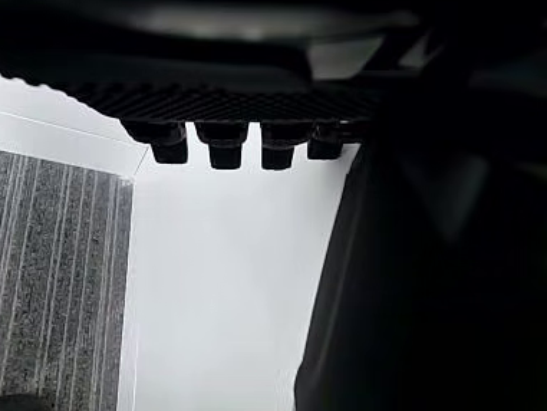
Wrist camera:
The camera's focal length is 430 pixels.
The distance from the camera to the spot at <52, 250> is 58.2cm.
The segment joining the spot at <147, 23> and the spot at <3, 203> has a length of 64.0cm.
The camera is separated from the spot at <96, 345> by 56.5cm.
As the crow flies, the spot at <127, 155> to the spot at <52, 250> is 17.5cm.
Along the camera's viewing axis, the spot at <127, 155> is 64.3cm out.
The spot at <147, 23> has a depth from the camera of 4.7cm.
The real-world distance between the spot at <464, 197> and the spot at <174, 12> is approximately 3.7cm.
